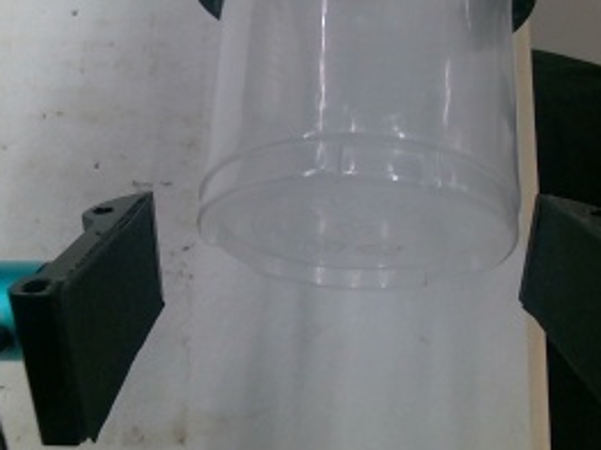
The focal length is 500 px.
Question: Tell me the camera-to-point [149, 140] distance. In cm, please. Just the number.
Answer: 20.6

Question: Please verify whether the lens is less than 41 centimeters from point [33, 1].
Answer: Yes.

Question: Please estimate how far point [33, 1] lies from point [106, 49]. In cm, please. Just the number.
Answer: 3.8

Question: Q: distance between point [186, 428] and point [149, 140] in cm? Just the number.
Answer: 11.6

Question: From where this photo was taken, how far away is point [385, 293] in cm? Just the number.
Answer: 20.7

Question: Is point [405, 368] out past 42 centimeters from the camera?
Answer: No.

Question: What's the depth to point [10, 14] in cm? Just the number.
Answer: 20.8

